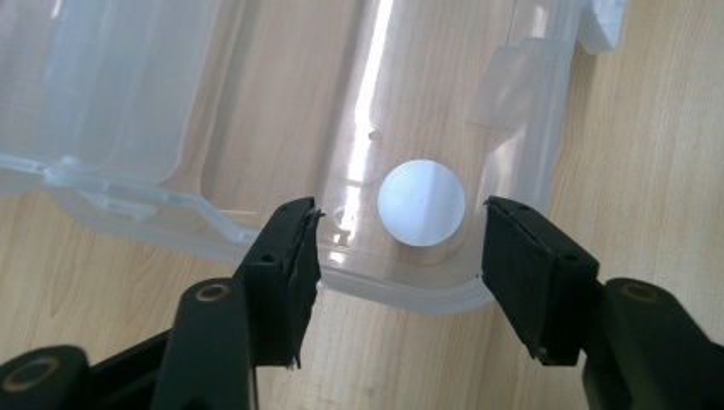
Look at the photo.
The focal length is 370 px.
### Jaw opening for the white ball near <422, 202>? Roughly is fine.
5 cm

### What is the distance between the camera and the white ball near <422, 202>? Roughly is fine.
22 cm

